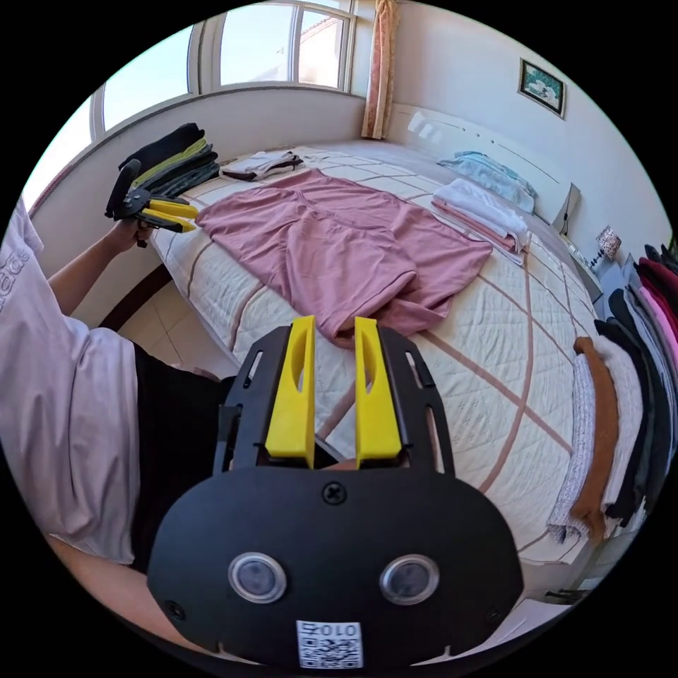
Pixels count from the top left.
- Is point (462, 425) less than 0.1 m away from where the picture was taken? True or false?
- false
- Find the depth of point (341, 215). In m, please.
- 0.375 m
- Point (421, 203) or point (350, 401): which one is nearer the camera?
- point (350, 401)
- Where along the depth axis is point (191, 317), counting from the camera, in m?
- 1.013 m
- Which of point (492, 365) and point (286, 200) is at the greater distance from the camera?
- point (286, 200)
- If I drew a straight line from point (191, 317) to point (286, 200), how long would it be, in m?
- 1.003 m
